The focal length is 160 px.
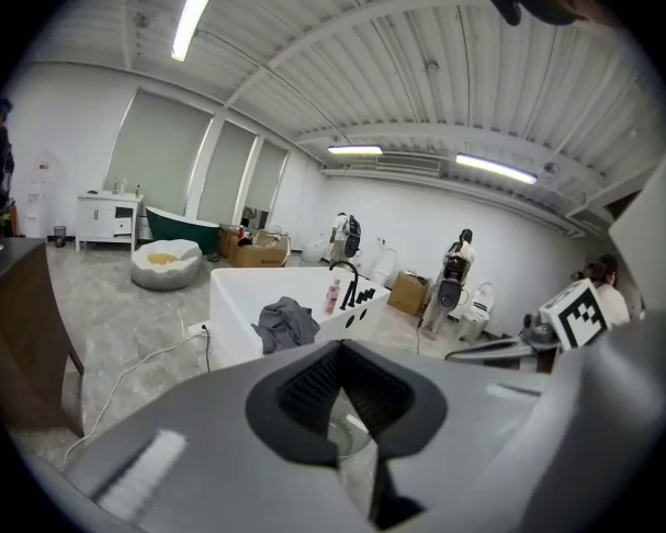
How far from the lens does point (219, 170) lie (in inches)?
99.27

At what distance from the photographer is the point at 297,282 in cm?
122.6

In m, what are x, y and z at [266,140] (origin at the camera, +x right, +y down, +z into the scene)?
(-1.463, -2.715, 2.899)

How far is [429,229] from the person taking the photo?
9.686ft

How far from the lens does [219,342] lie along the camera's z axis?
83.3 cm

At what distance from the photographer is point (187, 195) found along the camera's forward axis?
2.249 m

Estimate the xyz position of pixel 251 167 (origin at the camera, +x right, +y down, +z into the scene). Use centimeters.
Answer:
(-170.1, -206.1, 291.8)

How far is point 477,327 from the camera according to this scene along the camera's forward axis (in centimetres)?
197.0

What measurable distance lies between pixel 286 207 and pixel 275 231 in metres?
1.535

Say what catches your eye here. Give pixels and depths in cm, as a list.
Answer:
- cloth (285, 324): 59.7 cm

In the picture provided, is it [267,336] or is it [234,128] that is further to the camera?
[234,128]

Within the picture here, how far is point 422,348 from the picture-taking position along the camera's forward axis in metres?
1.683

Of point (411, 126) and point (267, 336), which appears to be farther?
point (411, 126)

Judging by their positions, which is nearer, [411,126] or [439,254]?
[411,126]

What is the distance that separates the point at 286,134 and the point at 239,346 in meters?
3.964

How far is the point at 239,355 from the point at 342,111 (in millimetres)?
3193

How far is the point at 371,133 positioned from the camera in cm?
209.0

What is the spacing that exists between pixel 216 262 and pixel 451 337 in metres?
3.805
